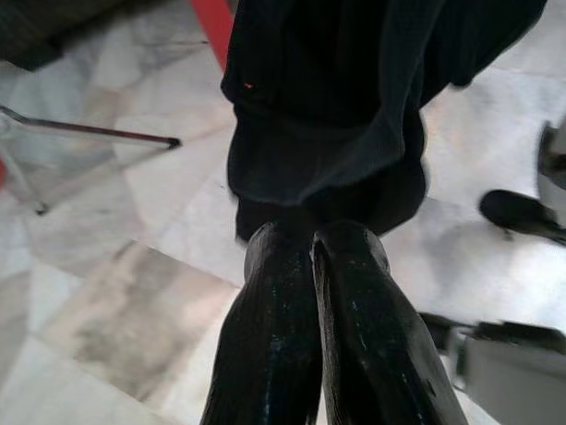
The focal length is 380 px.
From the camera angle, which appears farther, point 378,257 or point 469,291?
point 469,291

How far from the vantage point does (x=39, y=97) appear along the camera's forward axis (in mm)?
1011

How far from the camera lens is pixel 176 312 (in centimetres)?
75.8

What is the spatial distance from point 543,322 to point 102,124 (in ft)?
3.366

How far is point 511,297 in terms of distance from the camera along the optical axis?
0.624 m

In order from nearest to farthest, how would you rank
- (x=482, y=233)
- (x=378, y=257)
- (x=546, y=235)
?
(x=378, y=257), (x=546, y=235), (x=482, y=233)

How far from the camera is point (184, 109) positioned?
0.899 meters

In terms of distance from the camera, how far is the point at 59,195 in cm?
90.6

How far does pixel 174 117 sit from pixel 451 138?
623mm

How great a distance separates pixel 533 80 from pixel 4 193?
49.15 inches

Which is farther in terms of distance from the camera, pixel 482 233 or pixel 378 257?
pixel 482 233

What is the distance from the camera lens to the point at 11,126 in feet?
2.146

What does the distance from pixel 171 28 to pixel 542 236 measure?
37.69 inches

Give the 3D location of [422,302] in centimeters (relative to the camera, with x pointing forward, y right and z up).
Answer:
(65.8, 24.7, -16.0)

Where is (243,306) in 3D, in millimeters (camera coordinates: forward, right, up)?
(64, -7, -16)

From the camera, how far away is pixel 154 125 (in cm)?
90.5

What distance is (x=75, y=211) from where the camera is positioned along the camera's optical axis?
0.884 meters

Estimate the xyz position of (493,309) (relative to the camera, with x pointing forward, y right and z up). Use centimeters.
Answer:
(62.6, 35.6, -16.3)

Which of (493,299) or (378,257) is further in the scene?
(493,299)

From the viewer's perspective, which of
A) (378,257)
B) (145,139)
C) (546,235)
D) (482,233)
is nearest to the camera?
(378,257)

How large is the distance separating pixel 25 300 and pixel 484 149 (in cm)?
104.2

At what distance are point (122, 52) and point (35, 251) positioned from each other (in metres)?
0.555

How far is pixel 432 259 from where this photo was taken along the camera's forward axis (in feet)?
2.215
